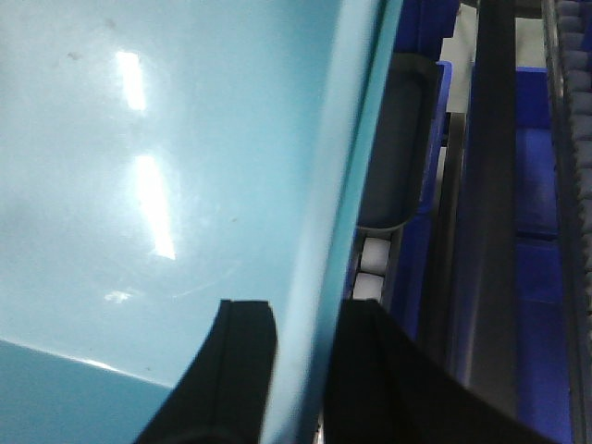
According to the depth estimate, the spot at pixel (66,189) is 0.198 metres from the camera.
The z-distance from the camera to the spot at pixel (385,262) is 0.400 metres.
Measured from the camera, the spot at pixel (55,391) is 0.195 metres away.
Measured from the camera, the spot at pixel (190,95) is 0.187 metres away.
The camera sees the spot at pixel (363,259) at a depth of 0.406 metres.
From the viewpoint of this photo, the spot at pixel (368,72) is 0.111 metres away.
